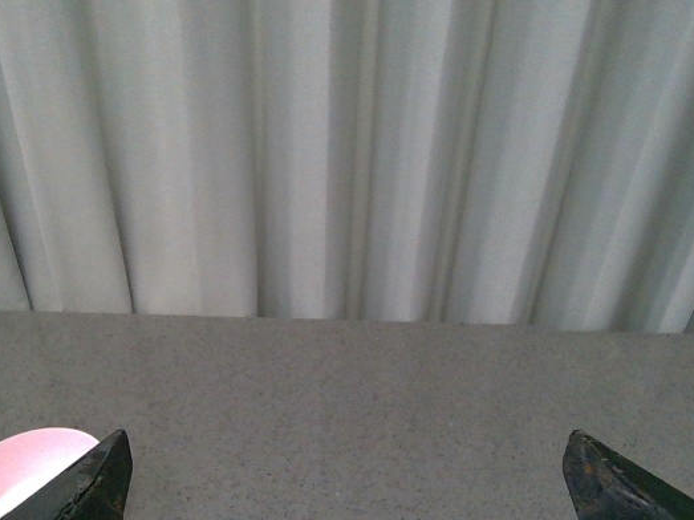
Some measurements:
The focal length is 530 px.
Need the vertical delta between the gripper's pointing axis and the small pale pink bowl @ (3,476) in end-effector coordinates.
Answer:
26.3 centimeters down
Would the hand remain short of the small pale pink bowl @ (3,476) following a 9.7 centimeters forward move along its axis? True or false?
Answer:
true
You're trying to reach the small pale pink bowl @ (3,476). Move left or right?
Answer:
left
